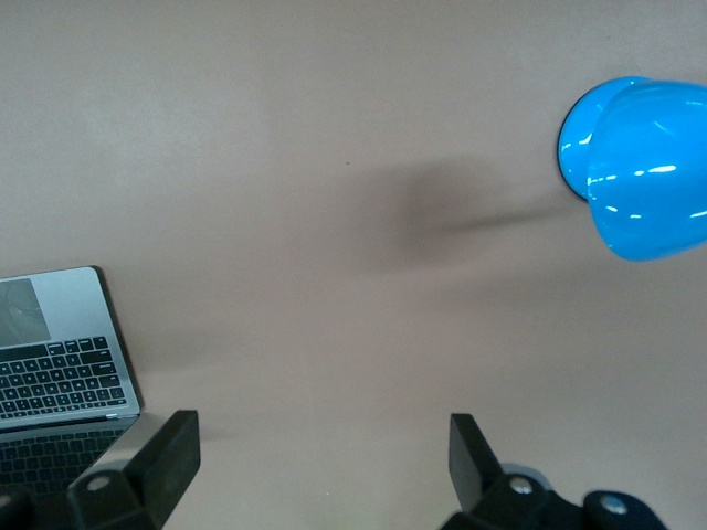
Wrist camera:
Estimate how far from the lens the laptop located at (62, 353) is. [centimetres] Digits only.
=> 55.2
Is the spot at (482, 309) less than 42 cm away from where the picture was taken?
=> no
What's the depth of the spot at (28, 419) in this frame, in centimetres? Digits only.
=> 57.9
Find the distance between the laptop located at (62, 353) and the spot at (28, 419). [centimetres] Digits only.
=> 11.8
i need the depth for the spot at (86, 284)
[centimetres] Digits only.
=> 52.9
